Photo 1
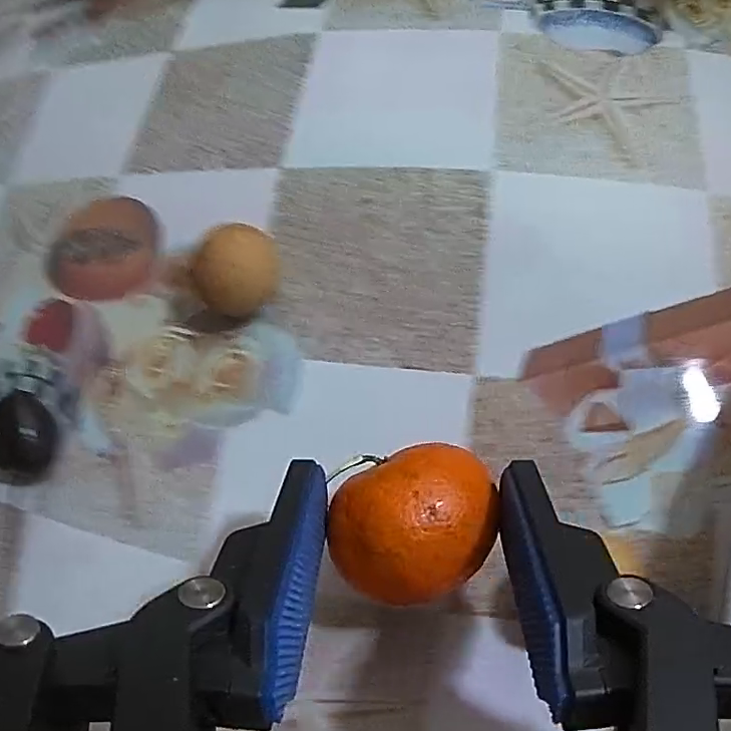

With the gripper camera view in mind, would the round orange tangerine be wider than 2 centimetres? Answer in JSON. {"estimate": true}
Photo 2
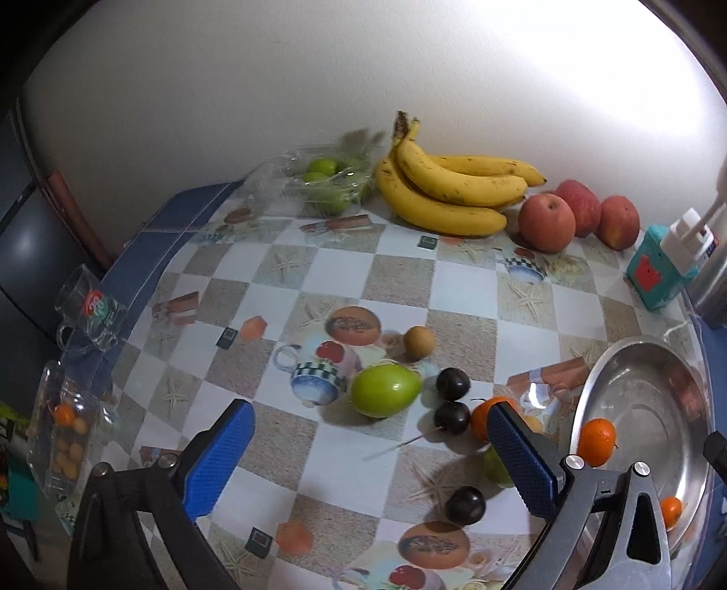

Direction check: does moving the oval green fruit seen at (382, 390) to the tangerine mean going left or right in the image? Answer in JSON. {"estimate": "right"}
